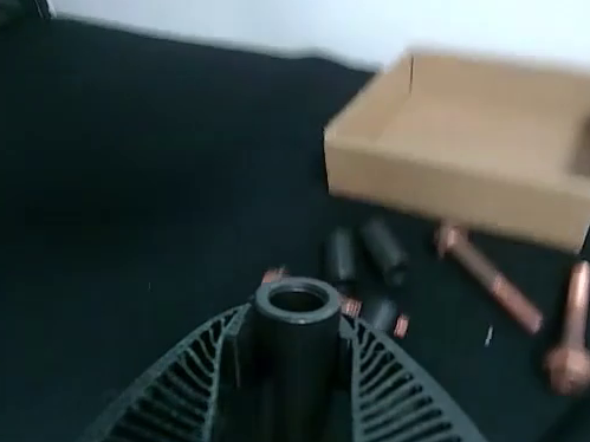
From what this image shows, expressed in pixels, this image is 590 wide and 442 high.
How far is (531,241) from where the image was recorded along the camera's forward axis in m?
0.29

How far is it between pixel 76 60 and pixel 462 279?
47.6 centimetres

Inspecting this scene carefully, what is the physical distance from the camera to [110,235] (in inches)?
13.10

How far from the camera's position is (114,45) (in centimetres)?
59.7

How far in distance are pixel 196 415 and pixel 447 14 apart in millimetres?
428

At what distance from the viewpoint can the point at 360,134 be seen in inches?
14.59

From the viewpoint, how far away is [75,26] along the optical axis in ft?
2.17

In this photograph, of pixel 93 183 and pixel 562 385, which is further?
pixel 93 183

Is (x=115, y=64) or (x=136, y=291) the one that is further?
(x=115, y=64)

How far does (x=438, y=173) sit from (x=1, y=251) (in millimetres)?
262

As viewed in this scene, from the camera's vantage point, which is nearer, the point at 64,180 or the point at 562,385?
the point at 562,385

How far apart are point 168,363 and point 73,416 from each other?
0.16 meters

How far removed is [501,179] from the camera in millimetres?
277

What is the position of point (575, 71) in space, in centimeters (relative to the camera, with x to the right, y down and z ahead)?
(19.6, -10.5, 37.8)

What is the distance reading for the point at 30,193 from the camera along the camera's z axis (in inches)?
14.94

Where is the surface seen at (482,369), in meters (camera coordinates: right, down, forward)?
(0.083, 0.065, 0.234)

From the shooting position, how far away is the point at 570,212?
0.889 ft
